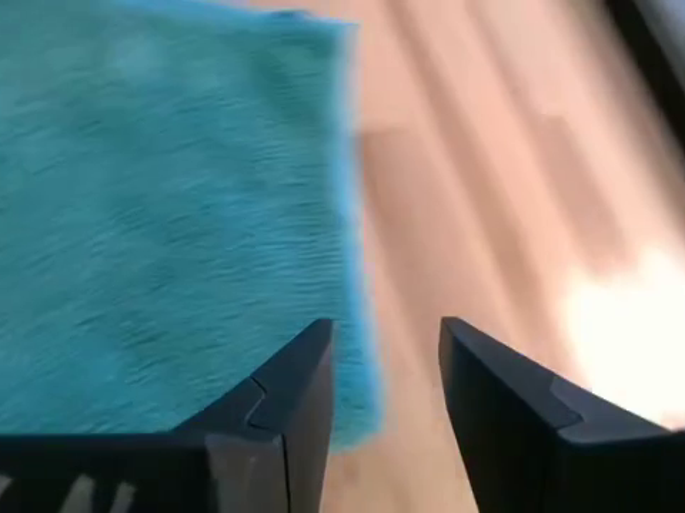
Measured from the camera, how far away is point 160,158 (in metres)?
0.140

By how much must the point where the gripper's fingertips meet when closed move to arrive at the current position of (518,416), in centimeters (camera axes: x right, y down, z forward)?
(1.4, 0.5, -4.1)

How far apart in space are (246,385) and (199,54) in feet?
0.420

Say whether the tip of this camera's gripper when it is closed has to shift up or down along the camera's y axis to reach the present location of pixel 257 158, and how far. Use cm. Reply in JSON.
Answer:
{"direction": "up", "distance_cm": 5.1}

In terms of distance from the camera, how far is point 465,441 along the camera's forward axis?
0.089m

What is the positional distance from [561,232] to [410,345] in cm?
8.8

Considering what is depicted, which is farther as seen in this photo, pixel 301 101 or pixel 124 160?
pixel 301 101

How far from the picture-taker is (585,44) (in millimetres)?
243

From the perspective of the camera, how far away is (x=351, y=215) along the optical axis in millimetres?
157

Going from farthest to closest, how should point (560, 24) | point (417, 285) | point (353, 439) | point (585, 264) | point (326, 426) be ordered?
point (560, 24) → point (585, 264) → point (417, 285) → point (353, 439) → point (326, 426)

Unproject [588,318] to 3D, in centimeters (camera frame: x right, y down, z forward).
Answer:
(9.6, 2.4, 17.8)

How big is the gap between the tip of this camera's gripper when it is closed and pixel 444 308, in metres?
0.053

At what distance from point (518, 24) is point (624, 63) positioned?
7.1 centimetres

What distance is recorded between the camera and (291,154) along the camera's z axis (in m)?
0.156

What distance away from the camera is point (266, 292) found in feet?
0.451

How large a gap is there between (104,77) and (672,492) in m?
0.164

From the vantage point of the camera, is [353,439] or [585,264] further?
[585,264]

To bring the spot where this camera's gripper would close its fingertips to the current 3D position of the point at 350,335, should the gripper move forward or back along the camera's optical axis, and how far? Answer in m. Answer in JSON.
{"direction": "forward", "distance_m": 0.033}

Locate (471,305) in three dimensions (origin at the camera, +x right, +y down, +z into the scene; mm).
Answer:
(45, 17, 161)

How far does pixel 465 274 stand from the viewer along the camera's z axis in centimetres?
16.5

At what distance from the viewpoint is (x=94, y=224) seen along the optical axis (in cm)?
12.8

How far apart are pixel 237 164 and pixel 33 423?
89mm

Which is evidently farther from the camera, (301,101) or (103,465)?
(301,101)

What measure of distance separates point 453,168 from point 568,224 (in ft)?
0.186

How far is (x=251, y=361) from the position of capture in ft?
0.424

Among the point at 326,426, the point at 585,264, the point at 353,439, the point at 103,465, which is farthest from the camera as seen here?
the point at 585,264

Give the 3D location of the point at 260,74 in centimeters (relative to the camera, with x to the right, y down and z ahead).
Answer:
(-2.9, -6.4, 16.2)
